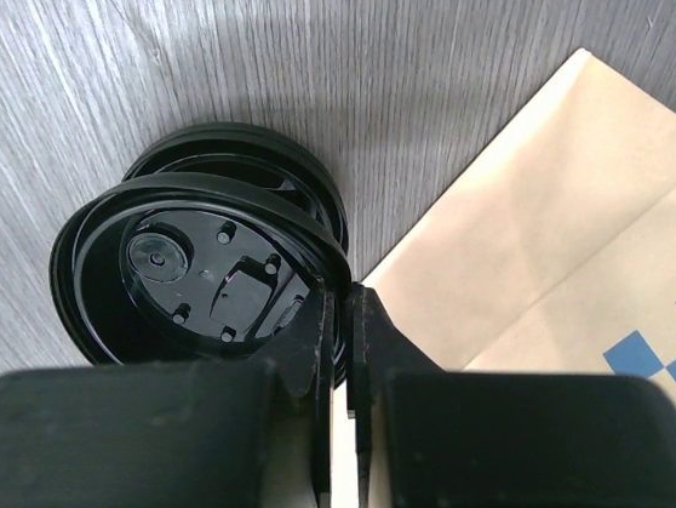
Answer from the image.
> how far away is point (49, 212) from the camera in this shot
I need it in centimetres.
around 20.2 centimetres
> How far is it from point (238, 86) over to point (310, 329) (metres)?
around 0.108 metres
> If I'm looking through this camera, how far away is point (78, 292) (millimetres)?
around 142 millimetres
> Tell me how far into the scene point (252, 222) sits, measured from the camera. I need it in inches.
around 5.0 inches
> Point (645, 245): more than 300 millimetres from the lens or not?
no
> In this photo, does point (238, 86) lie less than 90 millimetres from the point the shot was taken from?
no
